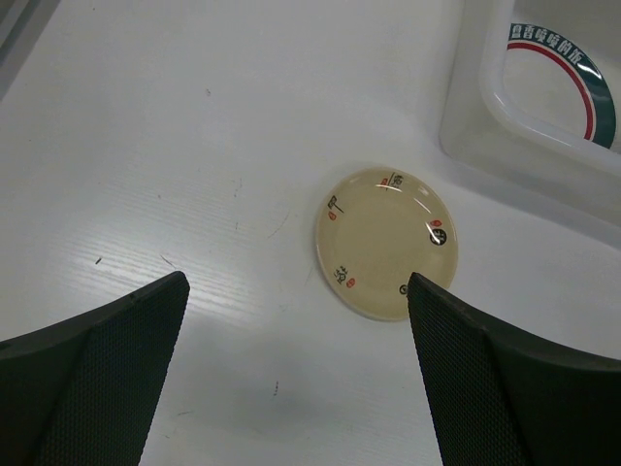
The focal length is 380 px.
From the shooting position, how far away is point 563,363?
0.205 feet

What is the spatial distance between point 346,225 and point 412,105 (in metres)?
0.17

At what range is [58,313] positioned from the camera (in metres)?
0.30

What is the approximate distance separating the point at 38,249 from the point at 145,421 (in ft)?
0.86

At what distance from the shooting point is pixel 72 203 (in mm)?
321

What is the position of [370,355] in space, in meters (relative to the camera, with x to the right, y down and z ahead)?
(0.056, 0.112, 0.359)

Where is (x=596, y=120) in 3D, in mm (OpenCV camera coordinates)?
(360, -146, 475)

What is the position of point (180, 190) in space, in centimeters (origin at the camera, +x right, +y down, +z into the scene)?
(-11.8, -4.2, 34.6)

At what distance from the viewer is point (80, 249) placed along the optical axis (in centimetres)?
31.5

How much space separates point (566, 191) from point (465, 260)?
0.458 feet

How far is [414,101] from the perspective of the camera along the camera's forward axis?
436mm

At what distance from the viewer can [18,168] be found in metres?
0.32

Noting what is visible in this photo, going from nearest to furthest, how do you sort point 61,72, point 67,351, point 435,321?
point 67,351, point 435,321, point 61,72

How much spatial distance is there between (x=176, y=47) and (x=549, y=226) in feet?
1.50

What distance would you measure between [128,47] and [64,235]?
190mm

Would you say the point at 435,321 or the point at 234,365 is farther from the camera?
the point at 234,365

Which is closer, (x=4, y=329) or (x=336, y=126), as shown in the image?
(x=4, y=329)

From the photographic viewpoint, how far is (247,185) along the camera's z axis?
36.4cm

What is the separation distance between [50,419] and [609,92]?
24.80 inches

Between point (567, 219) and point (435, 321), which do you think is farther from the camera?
point (567, 219)

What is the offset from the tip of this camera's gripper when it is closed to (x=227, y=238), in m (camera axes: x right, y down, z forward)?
(-0.070, -0.015, 0.199)

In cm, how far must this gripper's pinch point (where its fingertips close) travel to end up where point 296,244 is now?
21.5

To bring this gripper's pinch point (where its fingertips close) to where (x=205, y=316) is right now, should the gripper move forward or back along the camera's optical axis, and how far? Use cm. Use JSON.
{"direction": "forward", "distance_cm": 18.0}

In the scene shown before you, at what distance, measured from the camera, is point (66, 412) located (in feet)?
0.26

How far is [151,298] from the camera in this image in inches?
4.65

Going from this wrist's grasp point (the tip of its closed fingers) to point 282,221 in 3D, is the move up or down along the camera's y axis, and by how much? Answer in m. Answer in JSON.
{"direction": "up", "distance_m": 0.031}

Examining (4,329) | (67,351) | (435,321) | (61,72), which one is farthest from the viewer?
(61,72)
